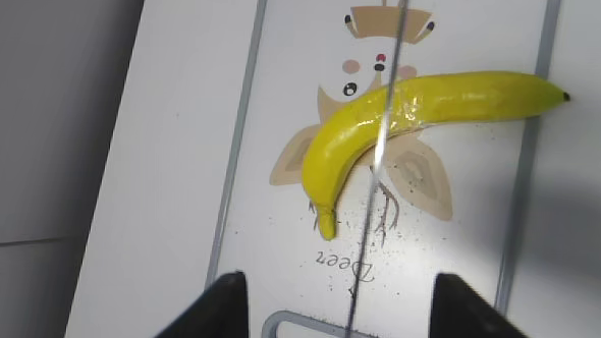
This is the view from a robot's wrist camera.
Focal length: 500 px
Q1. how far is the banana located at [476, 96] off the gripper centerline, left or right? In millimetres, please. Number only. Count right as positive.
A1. 88

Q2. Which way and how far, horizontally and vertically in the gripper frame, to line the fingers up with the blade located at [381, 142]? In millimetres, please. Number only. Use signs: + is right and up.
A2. [32, -24]

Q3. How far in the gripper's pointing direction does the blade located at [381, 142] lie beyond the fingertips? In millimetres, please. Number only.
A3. 228

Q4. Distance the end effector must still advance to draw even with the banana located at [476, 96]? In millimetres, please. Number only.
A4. 210

